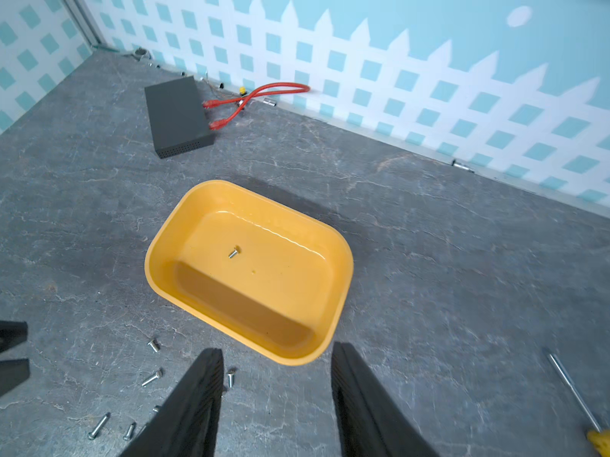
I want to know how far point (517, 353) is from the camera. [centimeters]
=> 37.4 cm or so.
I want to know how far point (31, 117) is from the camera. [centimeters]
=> 45.5 cm or so.
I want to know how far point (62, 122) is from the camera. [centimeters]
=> 45.7 cm or so.
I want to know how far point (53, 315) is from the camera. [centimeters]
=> 32.1 cm or so.
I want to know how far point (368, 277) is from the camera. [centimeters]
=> 39.5 cm or so.
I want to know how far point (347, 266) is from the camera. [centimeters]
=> 33.0 cm or so.
